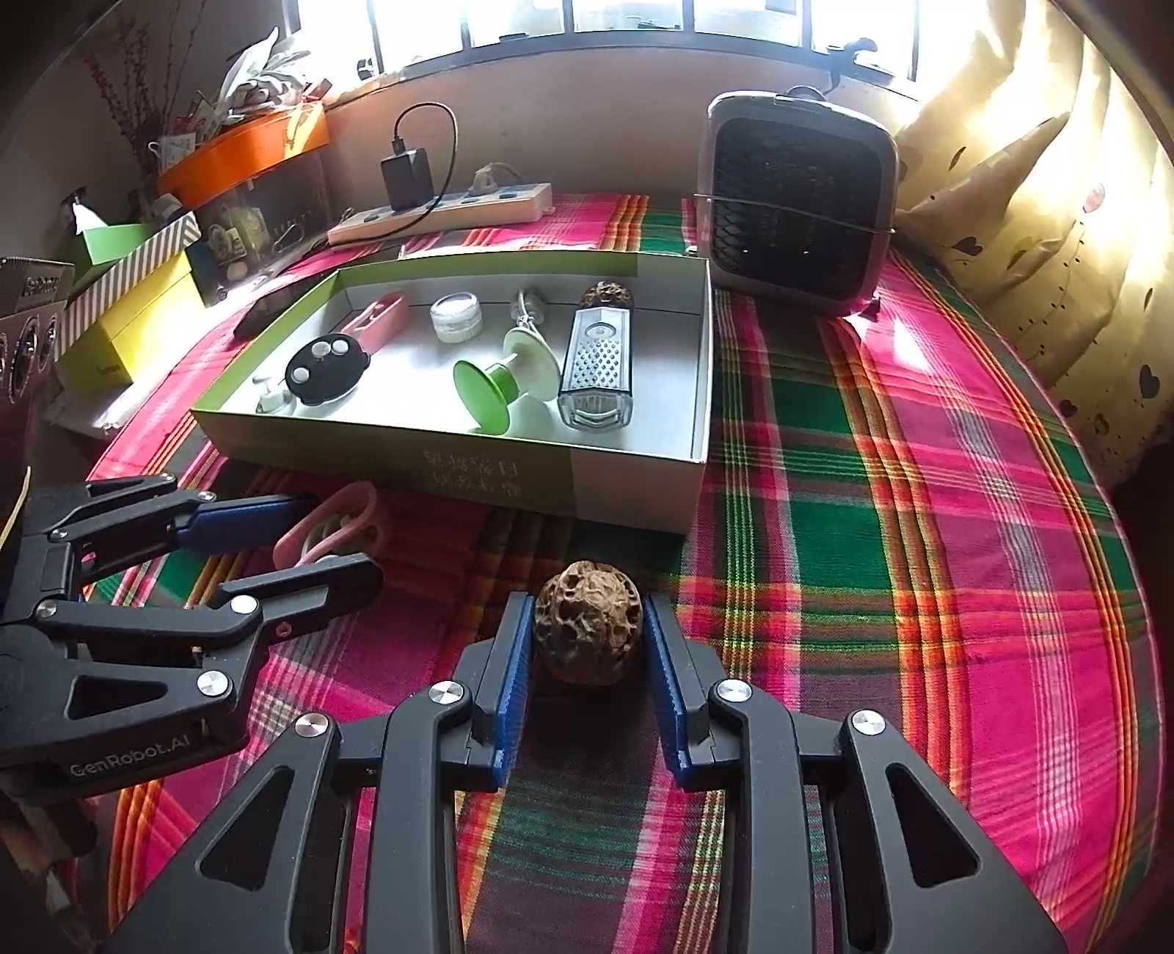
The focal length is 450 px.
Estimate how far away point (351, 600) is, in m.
0.121
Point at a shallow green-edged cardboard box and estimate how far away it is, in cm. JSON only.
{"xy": [405, 428], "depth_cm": 13.4}
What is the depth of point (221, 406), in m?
0.181
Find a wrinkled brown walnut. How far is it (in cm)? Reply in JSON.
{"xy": [588, 617], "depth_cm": 10.2}
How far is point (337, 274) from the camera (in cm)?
24.7
